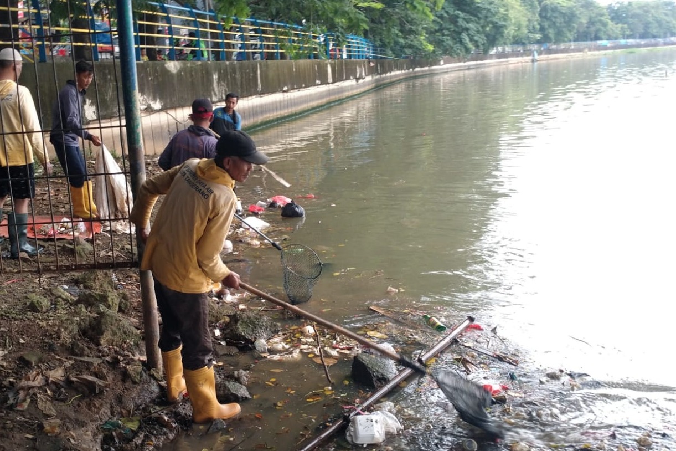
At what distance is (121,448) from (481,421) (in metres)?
2.04

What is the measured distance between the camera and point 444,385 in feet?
12.9

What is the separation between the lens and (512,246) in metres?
7.49

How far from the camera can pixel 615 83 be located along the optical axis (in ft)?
111

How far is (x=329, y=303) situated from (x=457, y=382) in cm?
207

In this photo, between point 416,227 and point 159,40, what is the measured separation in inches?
517

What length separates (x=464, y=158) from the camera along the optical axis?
1327cm

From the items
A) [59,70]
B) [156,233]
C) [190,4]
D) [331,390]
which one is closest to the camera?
[156,233]

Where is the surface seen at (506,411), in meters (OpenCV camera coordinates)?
(1.05, 1.16, 4.01)

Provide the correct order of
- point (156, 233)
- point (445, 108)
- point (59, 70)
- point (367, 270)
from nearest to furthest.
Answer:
point (156, 233) → point (367, 270) → point (59, 70) → point (445, 108)

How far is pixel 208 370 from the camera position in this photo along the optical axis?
3.75m

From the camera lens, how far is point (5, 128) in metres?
5.49

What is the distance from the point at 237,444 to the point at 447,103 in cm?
2411

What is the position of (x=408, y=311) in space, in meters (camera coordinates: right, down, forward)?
(0.62, 0.75, 5.66)

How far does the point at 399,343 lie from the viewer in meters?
5.02

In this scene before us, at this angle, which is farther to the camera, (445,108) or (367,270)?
(445,108)

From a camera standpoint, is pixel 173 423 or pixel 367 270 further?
pixel 367 270

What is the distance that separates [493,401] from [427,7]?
23.8 feet

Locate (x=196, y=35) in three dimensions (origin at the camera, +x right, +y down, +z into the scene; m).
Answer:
(-3.77, -5.06, 17.08)

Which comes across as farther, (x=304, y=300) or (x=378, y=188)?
(x=378, y=188)

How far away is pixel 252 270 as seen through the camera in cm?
678

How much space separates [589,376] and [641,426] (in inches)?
25.4

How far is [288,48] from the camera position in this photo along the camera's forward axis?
17.3m
